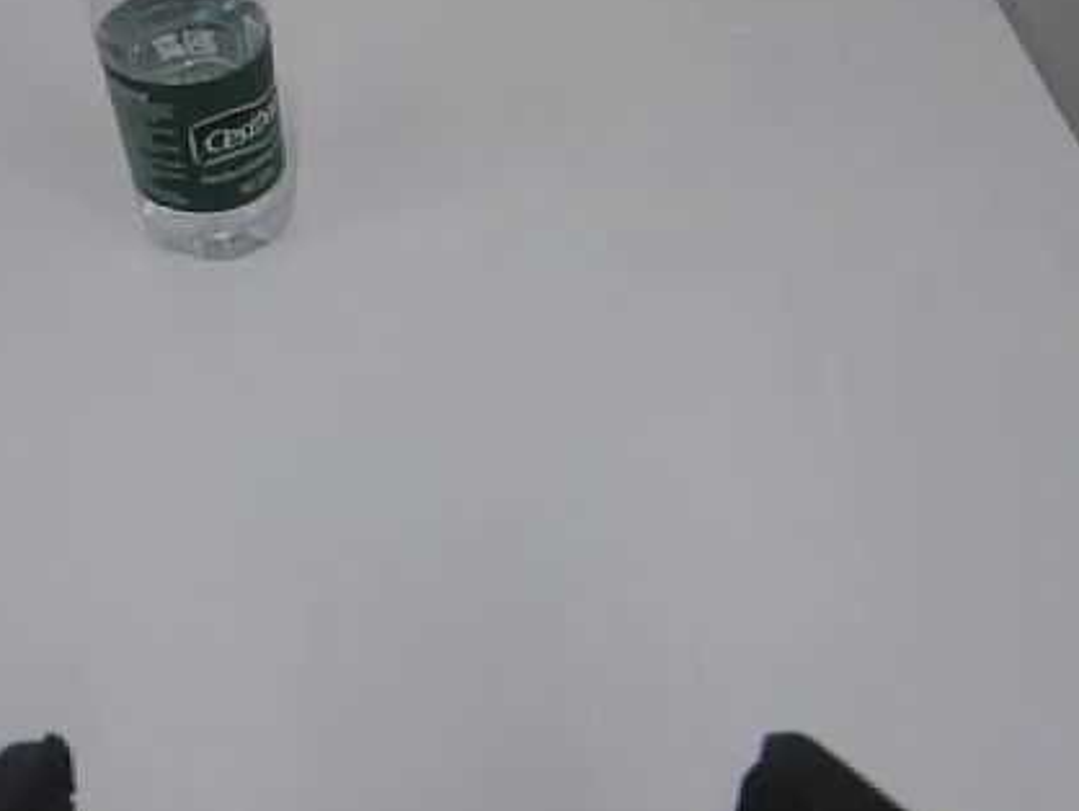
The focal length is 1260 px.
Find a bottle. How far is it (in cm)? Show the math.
Location: (192, 99)
Opposite edges: (112, 109), (273, 75)
Size in the image = √((273 − 112)² + (109 − 75)²) = 165 px
Actual size ≈ 5.7 cm
Depth = focal length × actual size / size in the image = 1260 × 5.7 / 165 = 43.5 cm
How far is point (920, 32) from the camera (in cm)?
52.6
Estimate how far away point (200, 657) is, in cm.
37.7
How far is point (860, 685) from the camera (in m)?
0.359
